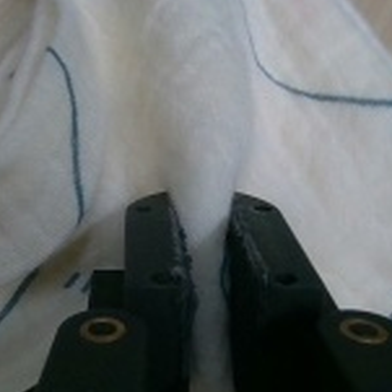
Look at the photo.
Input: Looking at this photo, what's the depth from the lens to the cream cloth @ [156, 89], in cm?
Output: 9.2 cm.
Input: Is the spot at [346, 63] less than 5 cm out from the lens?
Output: No.
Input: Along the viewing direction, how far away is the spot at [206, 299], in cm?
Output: 8.7 cm.
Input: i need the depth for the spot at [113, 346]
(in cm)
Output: 6.4 cm.
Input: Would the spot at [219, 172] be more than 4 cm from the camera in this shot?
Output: Yes.
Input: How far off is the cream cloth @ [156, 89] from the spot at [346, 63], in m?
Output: 0.043 m.
